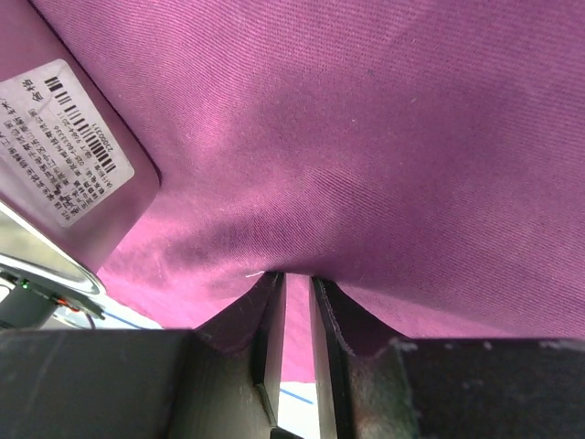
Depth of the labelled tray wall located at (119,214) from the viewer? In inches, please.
~5.0 inches
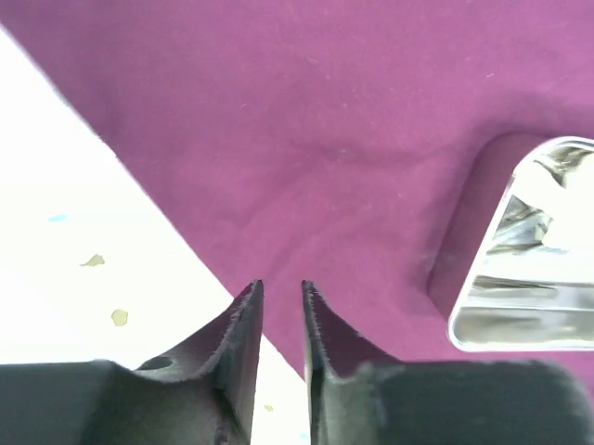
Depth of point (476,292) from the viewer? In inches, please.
~11.7 inches
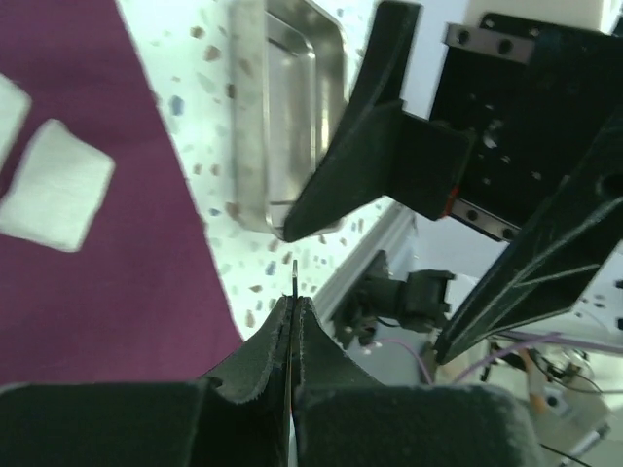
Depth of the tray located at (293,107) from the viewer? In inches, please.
~17.0 inches
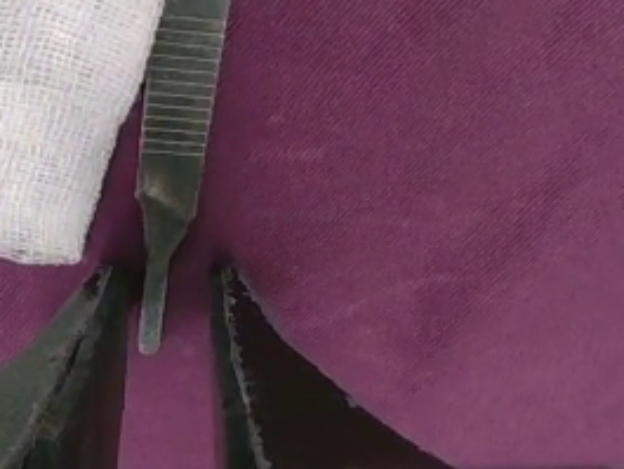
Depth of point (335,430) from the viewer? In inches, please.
~3.4 inches
